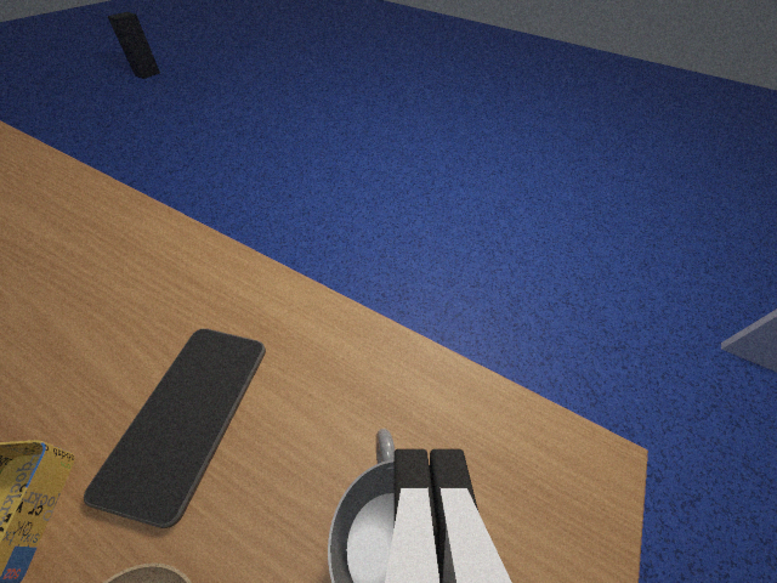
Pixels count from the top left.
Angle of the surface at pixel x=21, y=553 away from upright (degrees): 0 degrees
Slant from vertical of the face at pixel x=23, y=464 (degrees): 90 degrees
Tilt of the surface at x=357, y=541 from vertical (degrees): 90 degrees
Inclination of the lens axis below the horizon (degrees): 52 degrees
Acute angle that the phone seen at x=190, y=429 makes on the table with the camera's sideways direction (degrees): 77 degrees
